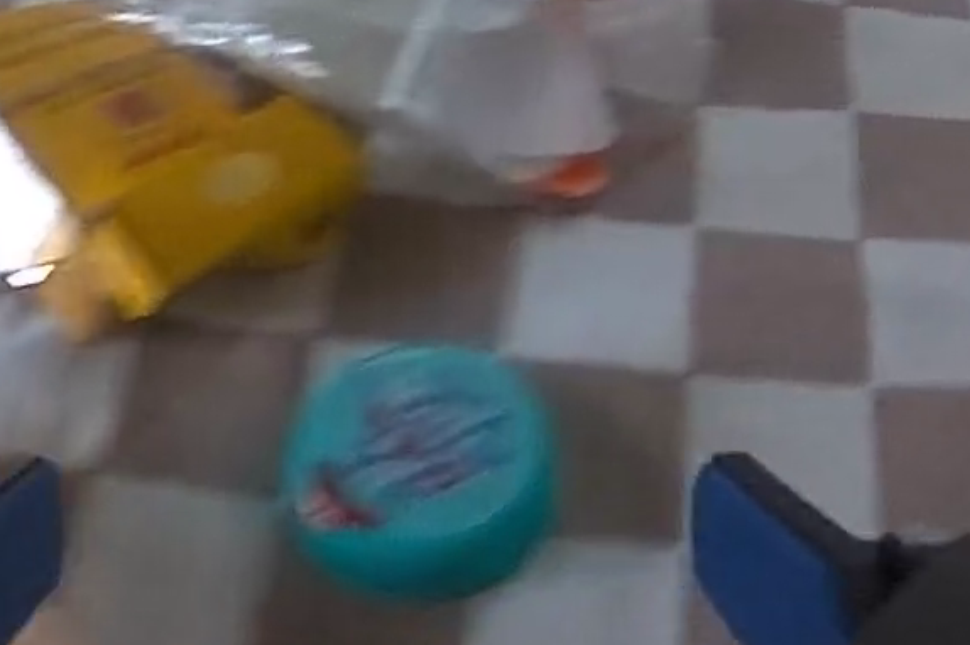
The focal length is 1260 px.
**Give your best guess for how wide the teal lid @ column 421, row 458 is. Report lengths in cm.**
4.8 cm

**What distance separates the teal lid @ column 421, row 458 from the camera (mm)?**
221 mm

